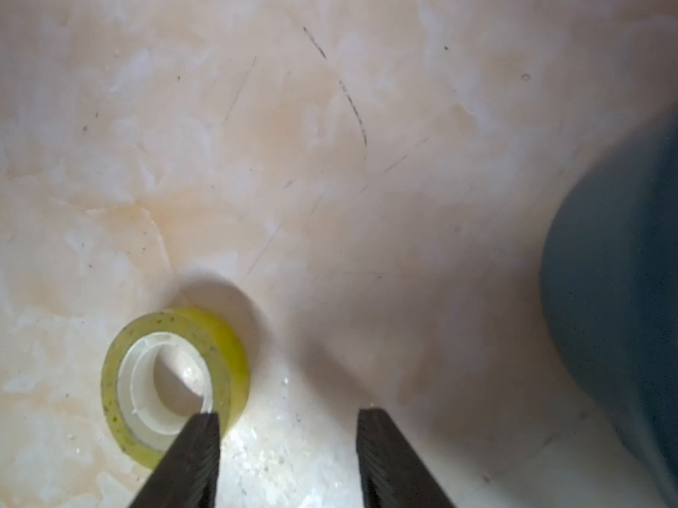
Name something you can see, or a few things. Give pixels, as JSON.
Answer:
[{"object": "yellowish transparent tape roll", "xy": [174, 391]}]

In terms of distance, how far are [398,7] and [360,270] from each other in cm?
8.7

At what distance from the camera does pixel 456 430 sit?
127mm

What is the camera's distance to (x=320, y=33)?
0.432 feet

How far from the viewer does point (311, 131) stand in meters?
0.131

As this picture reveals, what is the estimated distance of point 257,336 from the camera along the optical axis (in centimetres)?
13.2

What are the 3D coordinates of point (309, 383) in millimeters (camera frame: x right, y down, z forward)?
(-11, 42, 130)

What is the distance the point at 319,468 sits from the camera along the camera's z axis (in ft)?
0.426

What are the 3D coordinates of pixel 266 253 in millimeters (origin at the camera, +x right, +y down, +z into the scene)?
(-27, 0, 132)

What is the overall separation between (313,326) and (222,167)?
0.211ft

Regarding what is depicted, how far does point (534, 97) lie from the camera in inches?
5.01

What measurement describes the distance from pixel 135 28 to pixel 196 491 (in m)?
0.156

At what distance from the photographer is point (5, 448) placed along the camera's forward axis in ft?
0.452

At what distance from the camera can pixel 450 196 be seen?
128 mm

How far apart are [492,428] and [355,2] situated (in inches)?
5.56
